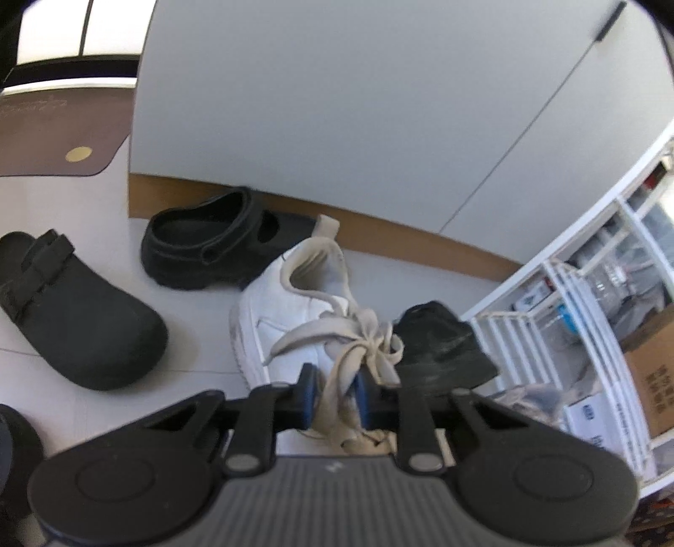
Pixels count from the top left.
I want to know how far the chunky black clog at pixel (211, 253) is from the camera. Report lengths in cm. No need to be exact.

34

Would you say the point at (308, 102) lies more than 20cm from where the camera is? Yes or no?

yes

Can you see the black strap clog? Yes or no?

yes

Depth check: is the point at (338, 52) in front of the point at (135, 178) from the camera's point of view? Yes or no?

yes

